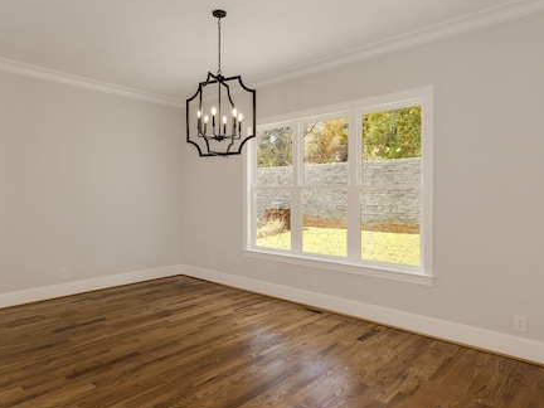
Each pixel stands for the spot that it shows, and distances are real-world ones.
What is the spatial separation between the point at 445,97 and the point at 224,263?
359 cm

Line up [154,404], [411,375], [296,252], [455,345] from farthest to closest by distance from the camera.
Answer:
1. [296,252]
2. [455,345]
3. [411,375]
4. [154,404]

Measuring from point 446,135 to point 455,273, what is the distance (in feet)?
4.20

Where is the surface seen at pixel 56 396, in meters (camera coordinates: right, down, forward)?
(-1.44, 1.28, 2.43)

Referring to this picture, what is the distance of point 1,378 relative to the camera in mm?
2651

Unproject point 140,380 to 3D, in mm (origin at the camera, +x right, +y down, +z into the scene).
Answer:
(-954, 1278, 2663)

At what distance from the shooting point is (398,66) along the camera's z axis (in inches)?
150

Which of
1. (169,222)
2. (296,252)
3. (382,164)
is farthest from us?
(169,222)

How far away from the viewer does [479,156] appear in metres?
3.35

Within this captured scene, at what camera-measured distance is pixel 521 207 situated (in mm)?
3148

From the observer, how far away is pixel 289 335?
3569 millimetres

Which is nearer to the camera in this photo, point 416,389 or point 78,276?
point 416,389

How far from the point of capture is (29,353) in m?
3.08

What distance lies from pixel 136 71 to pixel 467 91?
3.72 metres

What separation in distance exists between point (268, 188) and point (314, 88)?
4.65 feet

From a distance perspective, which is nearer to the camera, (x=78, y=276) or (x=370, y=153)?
(x=370, y=153)

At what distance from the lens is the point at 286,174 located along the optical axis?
4.89 m

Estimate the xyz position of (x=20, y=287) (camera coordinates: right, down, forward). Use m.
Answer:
(-3.06, 1.02, 4.41)

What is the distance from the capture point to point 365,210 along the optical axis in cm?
413

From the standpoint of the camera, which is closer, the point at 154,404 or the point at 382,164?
the point at 154,404

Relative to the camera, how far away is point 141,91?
5486 mm

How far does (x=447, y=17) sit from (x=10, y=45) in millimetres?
4266

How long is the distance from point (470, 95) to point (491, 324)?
201 cm
